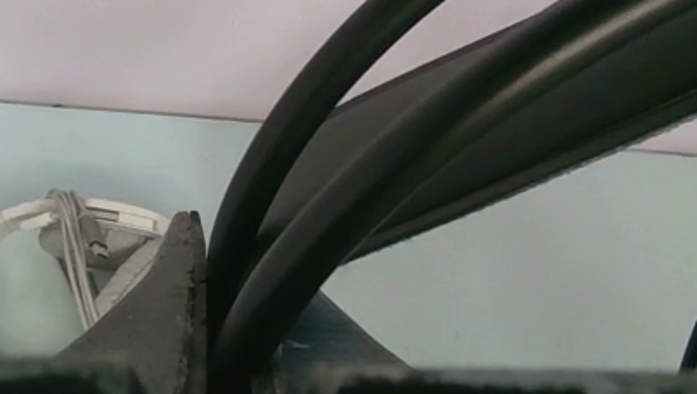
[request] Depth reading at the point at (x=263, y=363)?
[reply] 0.084 metres
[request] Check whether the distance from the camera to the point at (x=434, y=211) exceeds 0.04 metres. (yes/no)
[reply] yes
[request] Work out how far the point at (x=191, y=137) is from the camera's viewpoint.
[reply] 0.782 metres
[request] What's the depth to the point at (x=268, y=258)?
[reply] 0.087 metres
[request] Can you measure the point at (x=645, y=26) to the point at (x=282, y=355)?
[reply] 0.050 metres
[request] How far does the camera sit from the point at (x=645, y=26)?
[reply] 0.076 metres
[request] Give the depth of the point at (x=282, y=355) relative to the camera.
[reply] 0.084 metres
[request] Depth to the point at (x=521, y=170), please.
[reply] 0.092 metres
